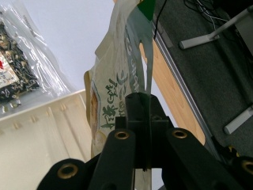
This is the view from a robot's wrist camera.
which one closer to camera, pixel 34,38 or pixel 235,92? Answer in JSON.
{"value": "pixel 34,38"}
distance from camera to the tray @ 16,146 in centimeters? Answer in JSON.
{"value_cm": 26}
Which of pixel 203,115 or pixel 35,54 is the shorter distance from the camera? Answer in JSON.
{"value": "pixel 35,54"}
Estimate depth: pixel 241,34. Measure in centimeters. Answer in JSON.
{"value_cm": 140}
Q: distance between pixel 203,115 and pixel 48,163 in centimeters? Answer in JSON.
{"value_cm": 132}
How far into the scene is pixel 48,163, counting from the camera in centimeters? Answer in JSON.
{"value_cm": 27}
